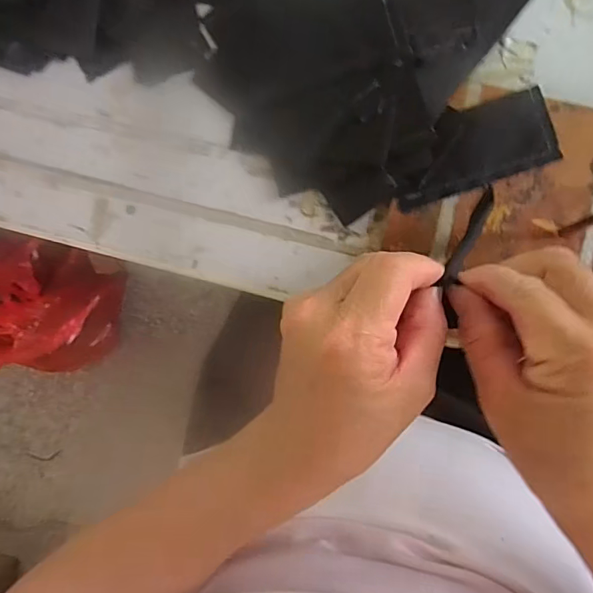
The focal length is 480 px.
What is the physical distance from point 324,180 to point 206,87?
0.11 metres

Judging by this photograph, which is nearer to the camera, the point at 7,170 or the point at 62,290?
the point at 7,170

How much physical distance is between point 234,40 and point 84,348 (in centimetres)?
91.6

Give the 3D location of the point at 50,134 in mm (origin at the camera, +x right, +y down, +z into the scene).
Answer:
(-183, -122, 377)

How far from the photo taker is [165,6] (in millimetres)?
362

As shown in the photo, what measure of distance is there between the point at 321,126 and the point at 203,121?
3.58 inches

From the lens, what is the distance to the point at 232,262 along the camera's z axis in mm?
355

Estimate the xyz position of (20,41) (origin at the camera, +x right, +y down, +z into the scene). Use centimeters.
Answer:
(-20.1, -18.8, 36.9)

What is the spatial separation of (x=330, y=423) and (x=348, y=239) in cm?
18.0

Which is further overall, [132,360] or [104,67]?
[132,360]

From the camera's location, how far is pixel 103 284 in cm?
105.3

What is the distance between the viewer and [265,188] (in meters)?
0.35

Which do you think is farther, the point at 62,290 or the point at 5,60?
the point at 62,290

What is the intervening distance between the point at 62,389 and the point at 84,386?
6.9 cm

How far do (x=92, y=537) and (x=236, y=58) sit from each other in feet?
1.03

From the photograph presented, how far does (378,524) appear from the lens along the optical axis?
27.6cm

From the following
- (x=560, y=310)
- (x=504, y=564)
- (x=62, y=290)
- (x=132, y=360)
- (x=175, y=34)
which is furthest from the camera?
(x=132, y=360)

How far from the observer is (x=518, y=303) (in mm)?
182

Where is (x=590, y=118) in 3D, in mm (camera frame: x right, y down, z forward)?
(201, -122, 305)

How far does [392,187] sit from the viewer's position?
0.32 metres

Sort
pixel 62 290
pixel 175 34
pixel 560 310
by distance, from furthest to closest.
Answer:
pixel 62 290
pixel 175 34
pixel 560 310

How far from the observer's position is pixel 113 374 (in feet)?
3.98

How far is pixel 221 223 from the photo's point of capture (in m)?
0.36
